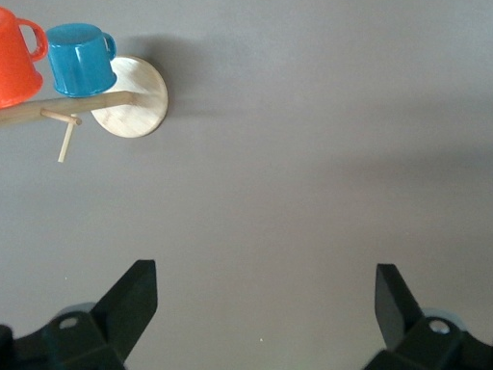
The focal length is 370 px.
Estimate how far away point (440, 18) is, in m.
0.54
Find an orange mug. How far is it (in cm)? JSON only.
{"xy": [4, 53], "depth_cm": 32.3}
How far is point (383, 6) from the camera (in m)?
0.55
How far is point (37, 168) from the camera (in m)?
0.65
